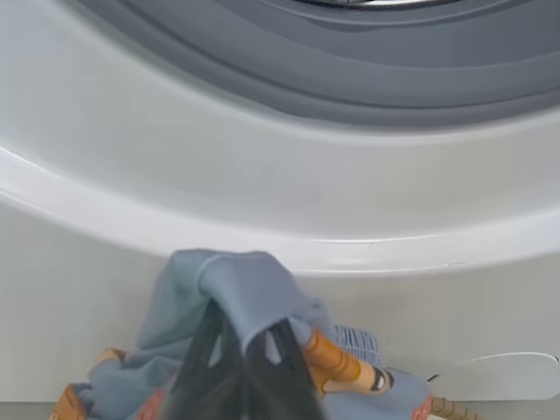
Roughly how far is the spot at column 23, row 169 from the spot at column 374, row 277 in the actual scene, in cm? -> 15.9
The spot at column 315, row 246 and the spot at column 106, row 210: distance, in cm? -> 9.4
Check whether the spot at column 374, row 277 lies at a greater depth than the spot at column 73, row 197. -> Yep
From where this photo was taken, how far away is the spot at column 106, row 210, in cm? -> 18.5
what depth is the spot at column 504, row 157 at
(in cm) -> 19.8
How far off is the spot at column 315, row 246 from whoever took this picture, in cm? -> 22.5
